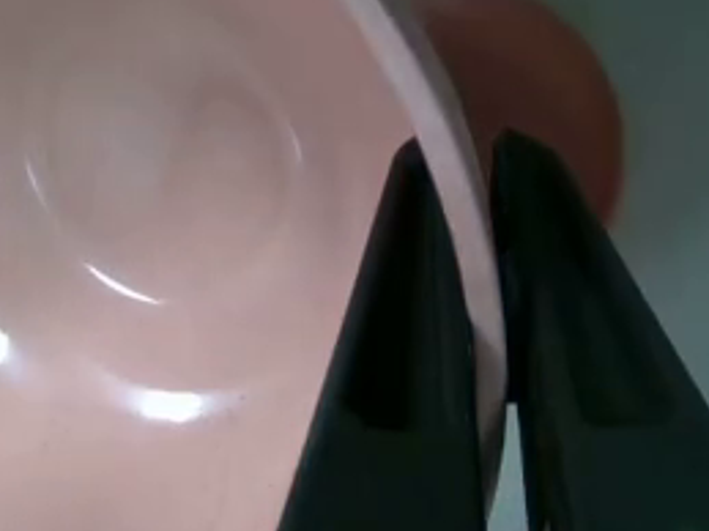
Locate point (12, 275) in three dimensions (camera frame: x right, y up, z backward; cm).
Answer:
(-6.8, -0.2, -18.2)

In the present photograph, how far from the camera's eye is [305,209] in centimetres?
15.5

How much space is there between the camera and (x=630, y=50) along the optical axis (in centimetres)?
26.2

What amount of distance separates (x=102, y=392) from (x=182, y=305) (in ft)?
0.080

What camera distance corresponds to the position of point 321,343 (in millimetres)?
159

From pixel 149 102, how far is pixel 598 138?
5.04 inches

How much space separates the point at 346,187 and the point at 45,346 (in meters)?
0.076

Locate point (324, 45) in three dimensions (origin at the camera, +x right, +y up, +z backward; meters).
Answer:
(-0.005, 0.033, -0.133)

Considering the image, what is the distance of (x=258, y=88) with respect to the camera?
0.150 meters

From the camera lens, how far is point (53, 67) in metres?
0.165

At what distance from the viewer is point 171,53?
0.507 ft

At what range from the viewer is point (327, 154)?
14.7cm

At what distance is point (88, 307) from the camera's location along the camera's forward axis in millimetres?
180

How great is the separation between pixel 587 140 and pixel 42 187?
0.456ft

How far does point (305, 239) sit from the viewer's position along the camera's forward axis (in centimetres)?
15.7

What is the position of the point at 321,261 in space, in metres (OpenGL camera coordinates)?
(-0.006, 0.001, -0.156)
